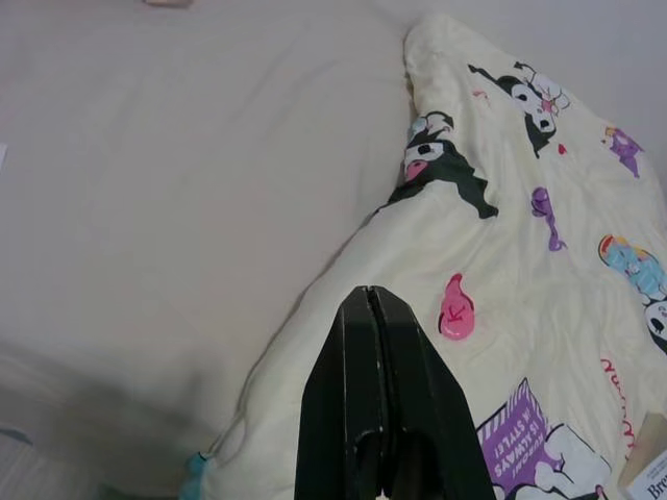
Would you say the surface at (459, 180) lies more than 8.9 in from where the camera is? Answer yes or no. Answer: yes
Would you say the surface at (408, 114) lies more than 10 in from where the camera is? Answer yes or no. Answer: yes
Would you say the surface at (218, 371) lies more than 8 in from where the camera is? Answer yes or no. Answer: yes
